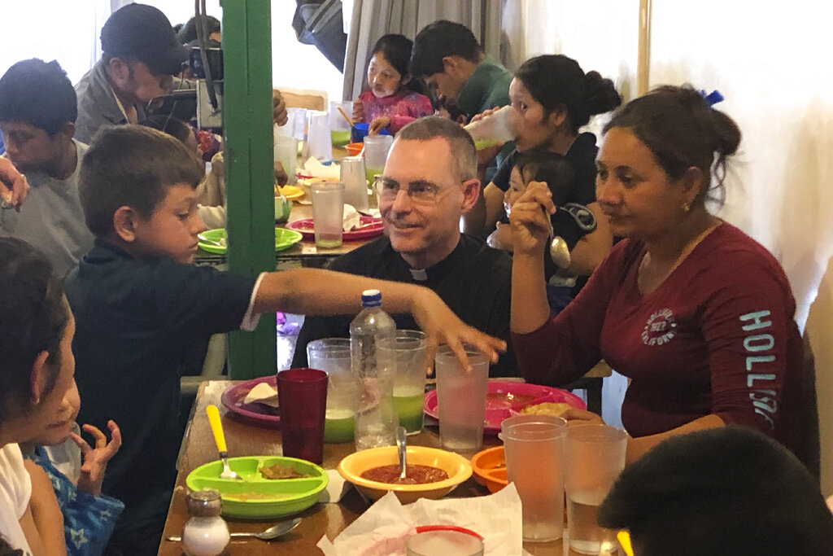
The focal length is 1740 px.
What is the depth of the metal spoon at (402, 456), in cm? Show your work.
Opposite edges: (400, 426), (402, 480)
Physical span parallel to the image plane ≈ 6.9 cm
Apparent span = √((402 − 400)² + (480 − 426)²) = 54 px
Distance from the camera = focal length × physical span ÷ apparent span = 1740 × 6.9 ÷ 54 = 222.3 cm
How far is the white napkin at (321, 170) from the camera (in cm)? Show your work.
Opposite edges: (297, 169), (340, 173)
Physical span parallel to the image plane ≈ 12.8 cm
Apparent span = √((340 − 297)² + (173 − 169)²) = 43 px
Distance from the camera = focal length × physical span ÷ apparent span = 1740 × 12.8 ÷ 43 = 518.0 cm
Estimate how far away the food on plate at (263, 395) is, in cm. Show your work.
Opposite edges: (243, 399), (278, 399)
Physical span parallel to the image plane ≈ 5.0 cm
Apparent span = 278 − 243 = 35 px
Distance from the camera = focal length × physical span ÷ apparent span = 1740 × 5.0 ÷ 35 = 248.6 cm
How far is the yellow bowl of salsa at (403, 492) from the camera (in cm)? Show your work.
Opposite edges: (339, 473), (472, 473)
Physical span parallel to the image plane ≈ 17.0 cm
Apparent span = 472 − 339 = 133 px
Distance from the camera = focal length × physical span ÷ apparent span = 1740 × 17.0 ÷ 133 = 222.4 cm
